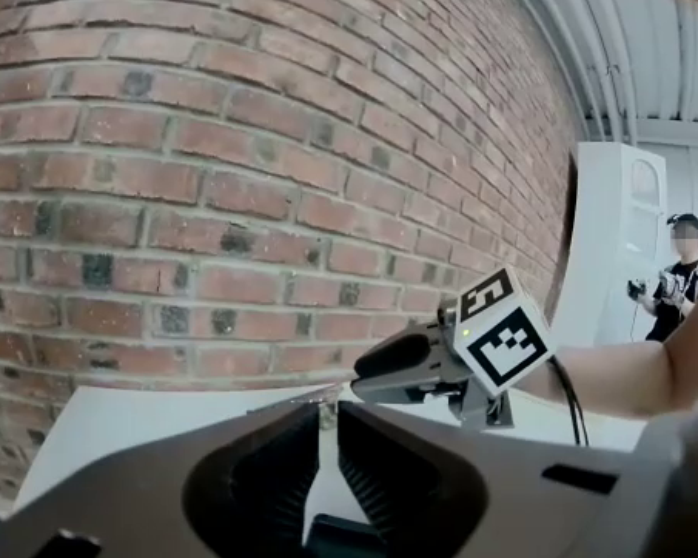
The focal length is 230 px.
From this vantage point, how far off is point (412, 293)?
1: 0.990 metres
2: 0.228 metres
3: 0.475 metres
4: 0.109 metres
3: 0.475 metres
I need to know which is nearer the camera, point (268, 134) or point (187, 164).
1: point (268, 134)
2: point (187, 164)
2: point (187, 164)
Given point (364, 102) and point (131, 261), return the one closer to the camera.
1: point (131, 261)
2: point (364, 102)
1: point (131, 261)
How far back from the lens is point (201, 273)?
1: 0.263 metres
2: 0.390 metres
1: 0.263 metres
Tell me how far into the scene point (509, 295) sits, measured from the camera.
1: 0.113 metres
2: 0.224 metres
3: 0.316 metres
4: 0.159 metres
4: 0.159 metres
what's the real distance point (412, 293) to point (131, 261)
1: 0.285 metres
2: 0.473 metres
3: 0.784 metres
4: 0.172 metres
2: 0.473 metres
